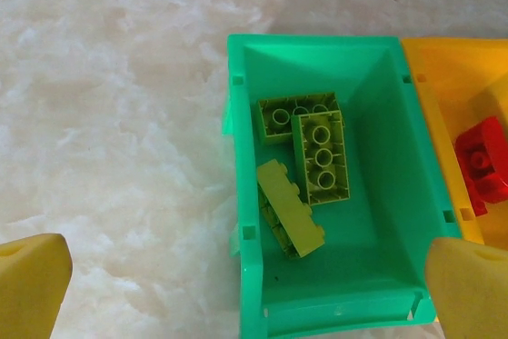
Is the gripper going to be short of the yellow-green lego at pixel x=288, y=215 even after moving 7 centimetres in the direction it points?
Yes.

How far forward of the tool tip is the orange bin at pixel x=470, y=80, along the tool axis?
21.2 centimetres.

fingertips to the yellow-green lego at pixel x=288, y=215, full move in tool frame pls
2.7 centimetres right, 8.3 centimetres down, 11.3 centimetres forward.

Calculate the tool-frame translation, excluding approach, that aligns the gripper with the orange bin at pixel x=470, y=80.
18.4 centimetres right, 2.5 centimetres down.

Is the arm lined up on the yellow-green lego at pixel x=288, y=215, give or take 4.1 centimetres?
No.

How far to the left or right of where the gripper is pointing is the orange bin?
18.4 centimetres right.

